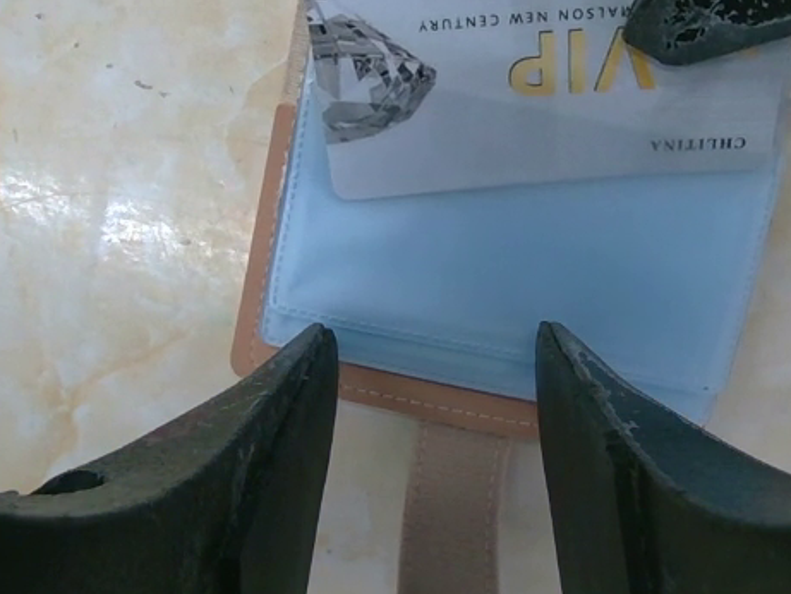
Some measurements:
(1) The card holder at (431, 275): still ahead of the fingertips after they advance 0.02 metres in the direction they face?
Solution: nope
